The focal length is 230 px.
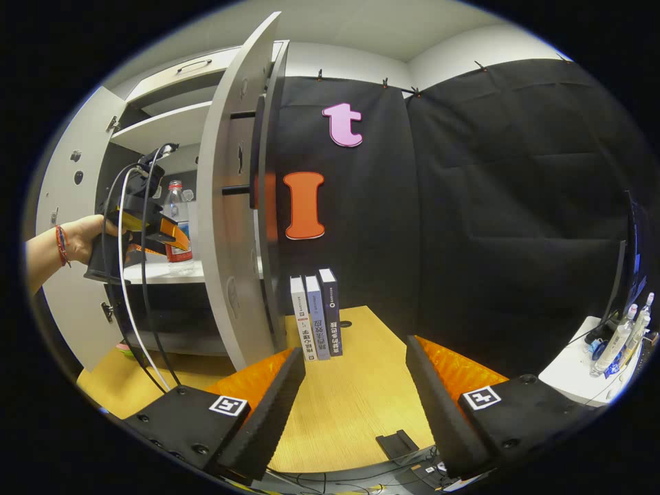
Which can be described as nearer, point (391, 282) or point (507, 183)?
point (507, 183)

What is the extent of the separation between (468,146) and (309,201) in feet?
2.450

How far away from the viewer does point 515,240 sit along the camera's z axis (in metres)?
0.615

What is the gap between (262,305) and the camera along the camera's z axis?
0.415 metres

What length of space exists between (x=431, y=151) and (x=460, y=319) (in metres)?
0.915

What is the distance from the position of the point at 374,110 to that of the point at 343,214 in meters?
0.645

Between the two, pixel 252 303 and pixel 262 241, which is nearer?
pixel 252 303

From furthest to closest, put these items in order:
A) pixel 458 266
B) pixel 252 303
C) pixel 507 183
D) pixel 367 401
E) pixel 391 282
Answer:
pixel 391 282 > pixel 458 266 > pixel 507 183 > pixel 367 401 > pixel 252 303

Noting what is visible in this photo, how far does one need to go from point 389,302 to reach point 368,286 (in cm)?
15.5

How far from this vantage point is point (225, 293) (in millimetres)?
182

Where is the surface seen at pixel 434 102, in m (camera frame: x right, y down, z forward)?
(0.509, -0.852, 0.796)

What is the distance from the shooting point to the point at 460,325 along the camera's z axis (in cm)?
82.9

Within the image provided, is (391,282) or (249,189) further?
(391,282)

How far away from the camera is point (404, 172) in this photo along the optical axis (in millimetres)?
948

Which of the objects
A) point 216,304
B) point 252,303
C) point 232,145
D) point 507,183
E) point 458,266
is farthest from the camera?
point 458,266

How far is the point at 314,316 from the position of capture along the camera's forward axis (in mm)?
569

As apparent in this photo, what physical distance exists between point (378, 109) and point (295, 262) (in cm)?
94.2

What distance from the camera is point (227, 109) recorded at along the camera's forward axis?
165 millimetres

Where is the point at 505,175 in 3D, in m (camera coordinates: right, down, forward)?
(0.675, -0.329, 0.609)

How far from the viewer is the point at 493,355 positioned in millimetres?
668

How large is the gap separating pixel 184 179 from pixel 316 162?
21.06 inches

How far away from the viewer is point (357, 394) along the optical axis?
0.424 m

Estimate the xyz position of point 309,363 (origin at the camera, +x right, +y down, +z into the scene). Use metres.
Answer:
(-0.070, 0.394, 0.576)
